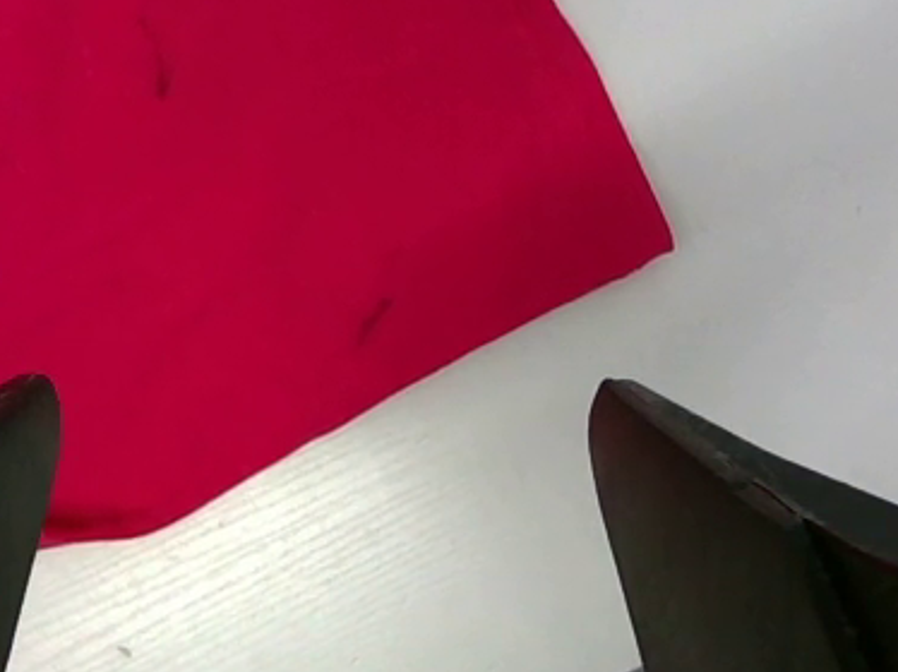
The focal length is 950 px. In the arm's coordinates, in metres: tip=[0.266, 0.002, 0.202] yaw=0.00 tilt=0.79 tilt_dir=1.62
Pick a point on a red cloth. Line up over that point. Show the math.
Red cloth: pixel (106, 42)
Going straight down, the gripper lands at: (339, 273)
Offset right in the picture ≈ -0.085 m
Offset up in the picture ≈ 0.084 m
Picture right, in the arm's axes = (cos(yaw), sin(yaw)) = (cos(0.00), sin(0.00)) = (1.000, 0.000)
Picture up, in the arm's axes = (-sin(yaw), cos(yaw)) = (0.000, 1.000)
Move = offset right · picture right + offset up · picture up = -0.085 · (1.000, 0.000) + 0.084 · (0.000, 1.000) = (-0.085, 0.084) m
Target = tip + move = (0.266, 0.002) + (-0.085, 0.084) = (0.181, 0.086) m
Distance to move = √((-0.085)² + 0.084²) = 0.120 m
Lined up to begin with (within 0.02 m)? 0.120 ≥ 0.02, so no
